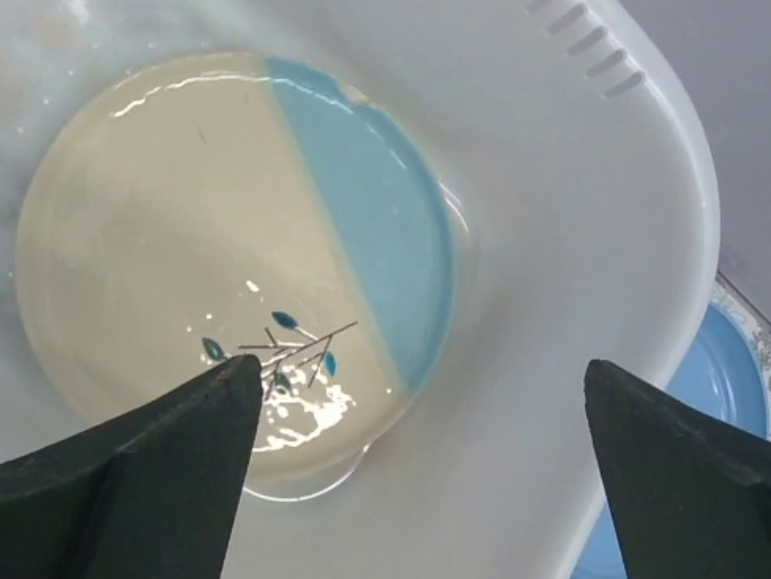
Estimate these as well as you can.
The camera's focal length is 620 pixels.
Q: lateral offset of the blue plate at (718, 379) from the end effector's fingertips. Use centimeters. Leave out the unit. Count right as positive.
19.4
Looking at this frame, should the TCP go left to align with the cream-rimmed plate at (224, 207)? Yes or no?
Yes
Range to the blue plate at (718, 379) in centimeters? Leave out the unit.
41.1
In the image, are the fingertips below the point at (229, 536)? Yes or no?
No
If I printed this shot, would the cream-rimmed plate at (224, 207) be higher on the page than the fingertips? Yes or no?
Yes
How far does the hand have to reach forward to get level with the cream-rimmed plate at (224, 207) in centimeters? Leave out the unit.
15.2
